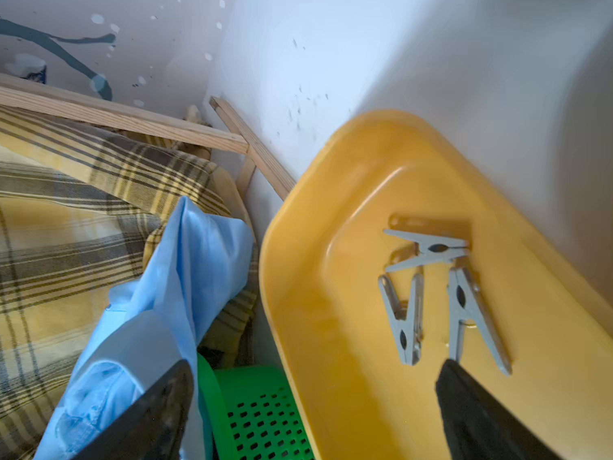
Along the direction of approach, how far does the grey clothespin seen at x=437, y=249 lie ahead of the tips in centimeters? Just the number.
8.5

Along the direction of approach, how far does the green basket seen at x=259, y=432 lie ahead of the tips in centimeters? Just the number.
5.6

Compared with the jaws, is the grey clothespin seen at x=437, y=249 on the left or the right?
right

Which one, up or down in the camera frame, makes the tool point straight at the green basket seen at x=259, y=432?
down

You're trying to reach the green basket seen at x=259, y=432. Move left or right?
left

